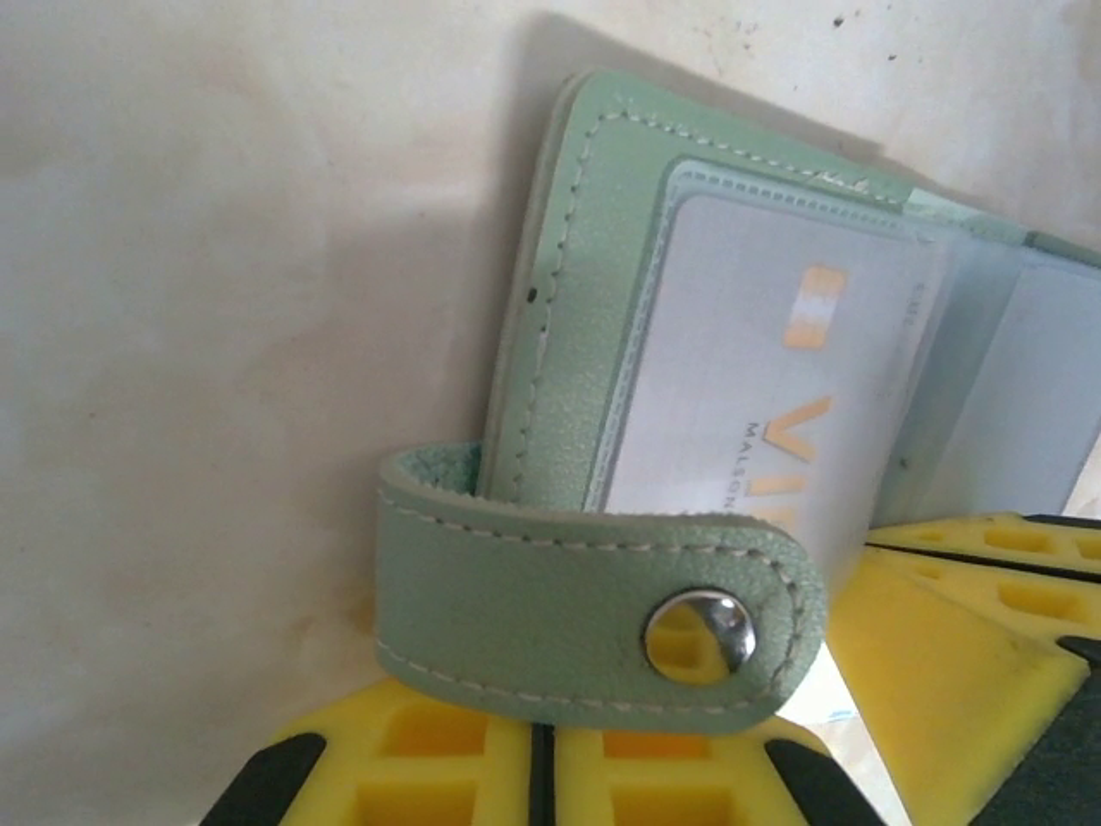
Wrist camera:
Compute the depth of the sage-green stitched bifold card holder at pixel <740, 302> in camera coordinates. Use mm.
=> 83 mm.
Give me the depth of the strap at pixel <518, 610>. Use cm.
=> 5.8 cm.
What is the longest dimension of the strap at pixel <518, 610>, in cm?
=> 4.1 cm.
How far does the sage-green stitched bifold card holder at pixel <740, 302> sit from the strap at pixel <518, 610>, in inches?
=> 1.9 in.
